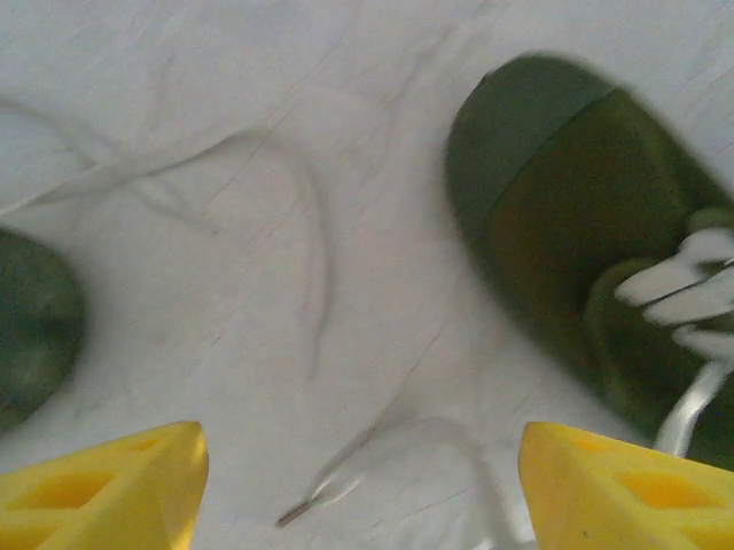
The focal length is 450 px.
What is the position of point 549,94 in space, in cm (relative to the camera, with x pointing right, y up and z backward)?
(7.5, 7.2, -17.7)

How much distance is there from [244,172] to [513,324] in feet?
0.469

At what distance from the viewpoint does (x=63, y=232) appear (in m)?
0.206

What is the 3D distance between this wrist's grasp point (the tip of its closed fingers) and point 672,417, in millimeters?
112

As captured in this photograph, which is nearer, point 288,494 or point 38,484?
point 38,484

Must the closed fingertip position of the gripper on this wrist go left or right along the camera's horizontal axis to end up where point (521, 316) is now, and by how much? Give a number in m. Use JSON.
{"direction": "right", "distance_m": 0.063}

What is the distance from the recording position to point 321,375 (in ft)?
0.661

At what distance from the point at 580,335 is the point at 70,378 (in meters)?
0.217

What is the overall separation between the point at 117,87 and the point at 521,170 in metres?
0.190

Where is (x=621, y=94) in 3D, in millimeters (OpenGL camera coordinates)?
(105, 73, -179)

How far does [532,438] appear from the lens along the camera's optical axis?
0.289 feet

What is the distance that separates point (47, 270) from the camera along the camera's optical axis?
0.572 ft

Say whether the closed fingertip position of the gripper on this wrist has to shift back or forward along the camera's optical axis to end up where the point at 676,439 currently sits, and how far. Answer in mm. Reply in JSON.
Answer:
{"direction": "forward", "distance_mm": 48}

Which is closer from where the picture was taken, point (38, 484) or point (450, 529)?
point (38, 484)

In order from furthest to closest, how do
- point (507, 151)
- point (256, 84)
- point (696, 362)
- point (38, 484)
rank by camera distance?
point (256, 84), point (507, 151), point (696, 362), point (38, 484)

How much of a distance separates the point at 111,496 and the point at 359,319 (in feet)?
0.478

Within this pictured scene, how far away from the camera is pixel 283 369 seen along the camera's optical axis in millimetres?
201

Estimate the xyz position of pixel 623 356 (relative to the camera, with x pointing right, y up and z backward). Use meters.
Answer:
(0.100, -0.031, -0.169)

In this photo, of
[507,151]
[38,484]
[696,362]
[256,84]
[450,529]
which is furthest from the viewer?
[256,84]

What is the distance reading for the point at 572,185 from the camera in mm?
171

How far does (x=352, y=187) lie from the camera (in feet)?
0.692

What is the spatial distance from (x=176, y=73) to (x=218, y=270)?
0.324 feet

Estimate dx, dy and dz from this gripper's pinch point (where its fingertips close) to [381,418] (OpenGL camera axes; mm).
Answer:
(8, -28, -107)

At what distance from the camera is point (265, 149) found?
0.212 m

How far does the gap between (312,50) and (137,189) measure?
0.107 metres

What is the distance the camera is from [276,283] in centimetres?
20.5

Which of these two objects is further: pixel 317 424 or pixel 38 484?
pixel 317 424
